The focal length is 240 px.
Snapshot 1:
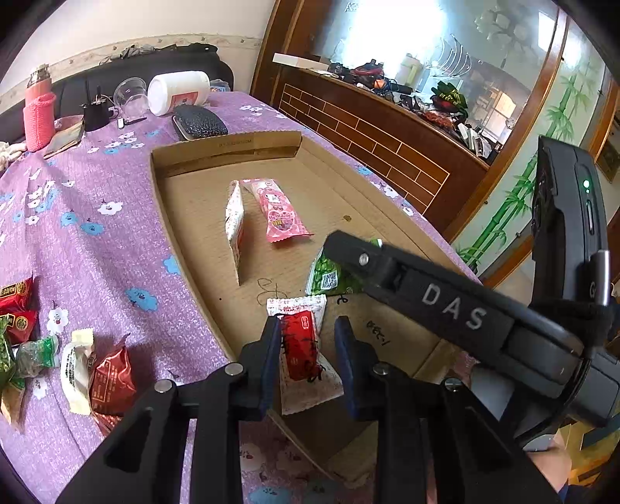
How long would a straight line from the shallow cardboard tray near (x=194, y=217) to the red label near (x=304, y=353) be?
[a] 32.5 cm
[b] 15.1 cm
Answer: [b]
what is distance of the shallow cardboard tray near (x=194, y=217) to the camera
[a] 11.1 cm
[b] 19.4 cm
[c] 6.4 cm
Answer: [b]
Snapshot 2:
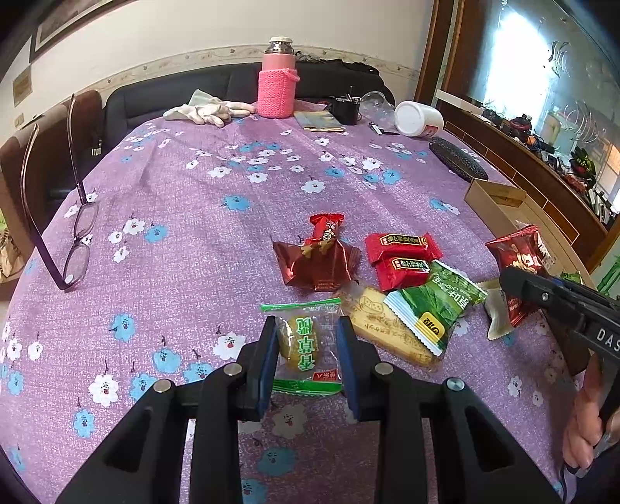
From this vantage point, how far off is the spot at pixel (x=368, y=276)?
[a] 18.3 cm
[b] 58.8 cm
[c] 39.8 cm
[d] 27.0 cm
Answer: [a]
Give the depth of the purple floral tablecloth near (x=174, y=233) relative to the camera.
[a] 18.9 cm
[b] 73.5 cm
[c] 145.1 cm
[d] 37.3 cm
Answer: [a]
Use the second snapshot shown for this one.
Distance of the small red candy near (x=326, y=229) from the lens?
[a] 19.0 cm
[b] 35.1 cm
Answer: [a]
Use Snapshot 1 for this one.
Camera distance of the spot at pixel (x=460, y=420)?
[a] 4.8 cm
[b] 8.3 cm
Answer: [a]
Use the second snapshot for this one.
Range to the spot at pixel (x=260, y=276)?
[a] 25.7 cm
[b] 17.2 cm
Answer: [b]
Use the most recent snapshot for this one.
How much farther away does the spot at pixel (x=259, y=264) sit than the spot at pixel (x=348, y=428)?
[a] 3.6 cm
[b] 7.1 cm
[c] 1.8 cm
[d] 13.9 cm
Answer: [b]
